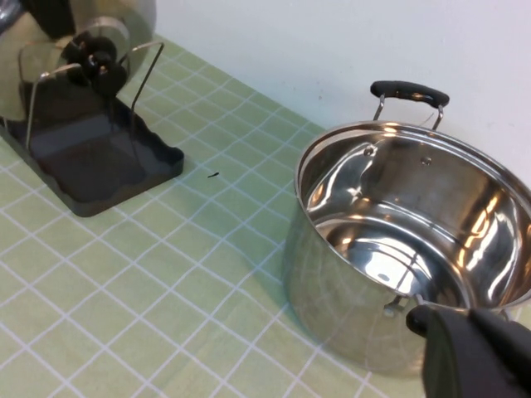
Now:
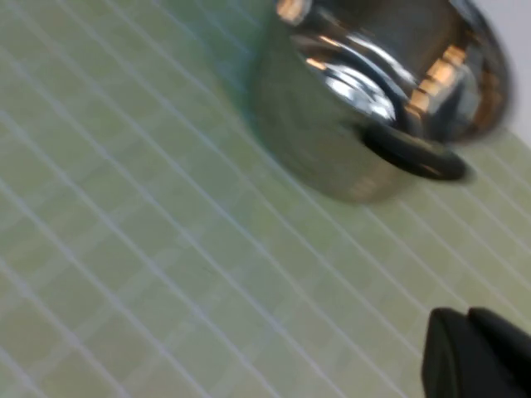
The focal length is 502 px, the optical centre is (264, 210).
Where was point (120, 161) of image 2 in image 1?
[161, 387]
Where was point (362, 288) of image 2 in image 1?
out of view
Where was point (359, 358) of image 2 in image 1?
out of view
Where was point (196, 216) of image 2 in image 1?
out of view
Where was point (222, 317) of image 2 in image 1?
out of view
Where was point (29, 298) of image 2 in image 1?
out of view
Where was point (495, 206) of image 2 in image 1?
out of view
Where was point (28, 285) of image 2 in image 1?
out of view
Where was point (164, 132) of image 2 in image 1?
[201, 343]
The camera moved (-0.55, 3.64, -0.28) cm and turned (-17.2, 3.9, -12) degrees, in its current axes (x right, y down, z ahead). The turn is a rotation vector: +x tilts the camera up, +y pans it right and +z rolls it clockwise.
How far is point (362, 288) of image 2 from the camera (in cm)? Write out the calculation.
Same point in image 1: out of view, so can't triangulate
Estimated depth ≈ 45.9 cm
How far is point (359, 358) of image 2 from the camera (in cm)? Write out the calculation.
Same point in image 1: out of view, so can't triangulate
Estimated depth ≈ 42.8 cm
